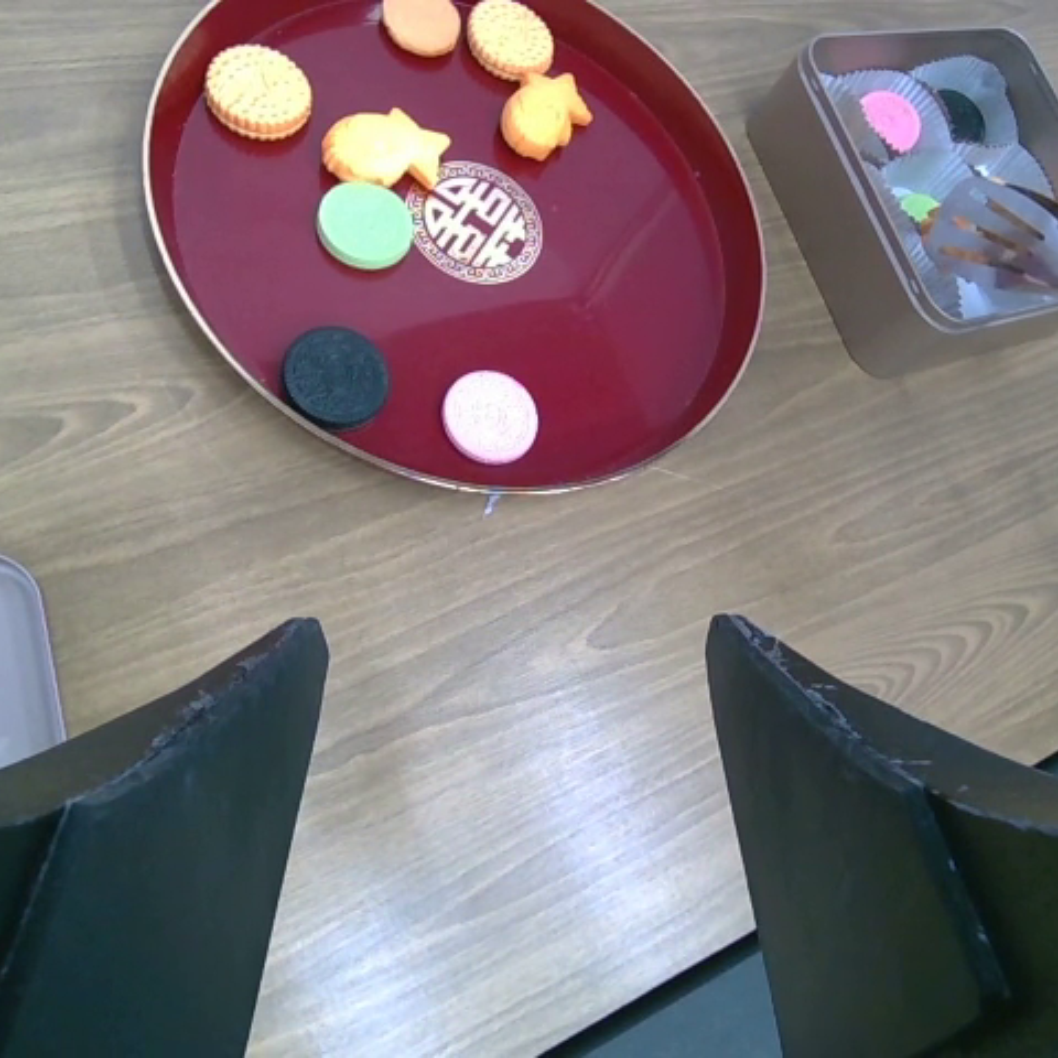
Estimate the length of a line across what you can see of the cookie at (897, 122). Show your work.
Actual span ≈ 4.2 cm
Edges: (871, 92), (916, 144)
Span in the image = √((916 - 871)² + (144 - 92)²) = 69 px
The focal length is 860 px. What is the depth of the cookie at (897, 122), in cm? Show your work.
Depth = focal length × actual span / span in the image = 860 × 4.2 / 69 = 52.3 cm
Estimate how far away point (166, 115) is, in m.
0.377
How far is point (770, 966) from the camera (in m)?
0.117
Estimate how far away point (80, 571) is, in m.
0.328
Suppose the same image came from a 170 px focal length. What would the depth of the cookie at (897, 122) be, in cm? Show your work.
Depth = focal length × actual span / span in the image = 170 × 4.2 / 69 = 10.3 cm
